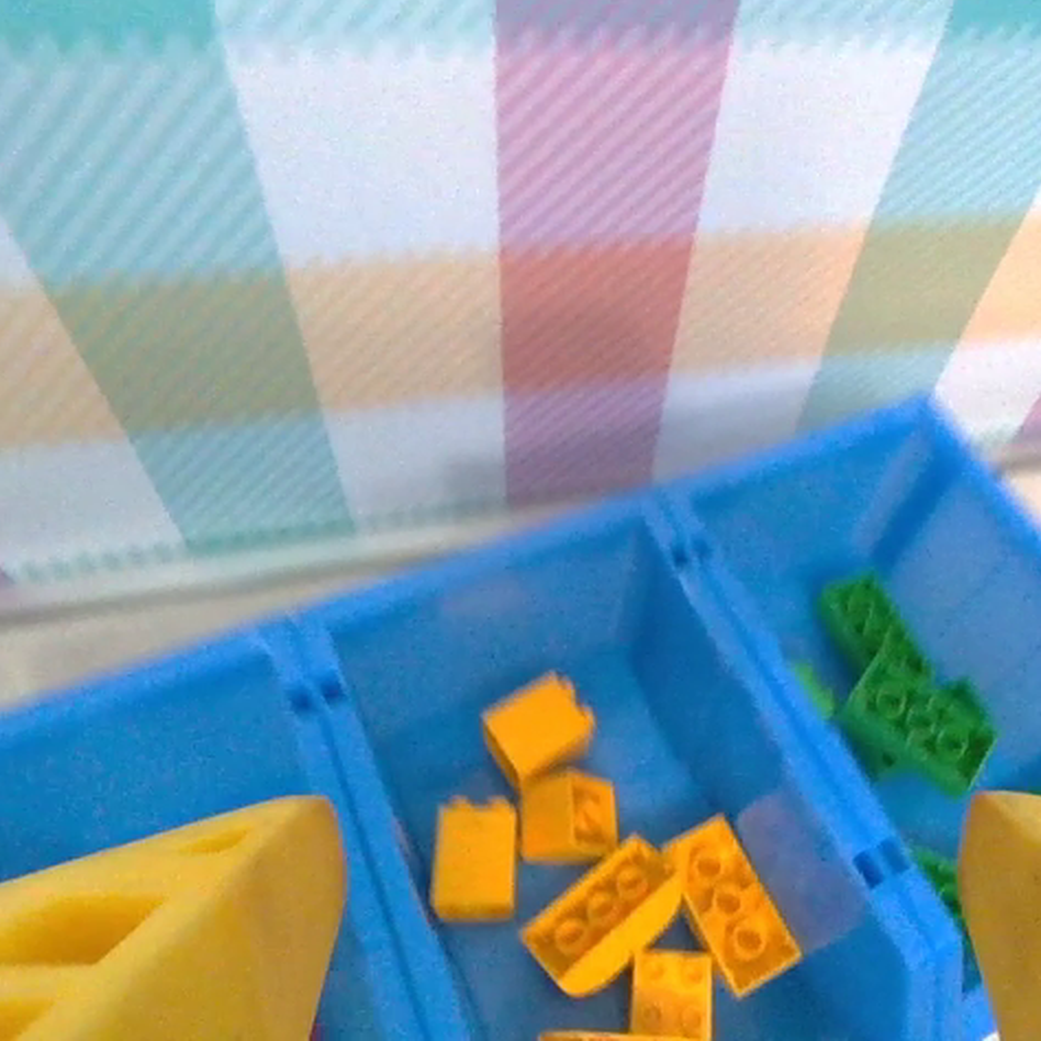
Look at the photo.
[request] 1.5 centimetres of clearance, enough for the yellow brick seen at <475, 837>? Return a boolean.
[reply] False
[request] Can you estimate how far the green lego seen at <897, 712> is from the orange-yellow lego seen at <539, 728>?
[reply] Approx. 16.3 centimetres
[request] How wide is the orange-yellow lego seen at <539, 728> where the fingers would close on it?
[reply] Approx. 4.5 centimetres
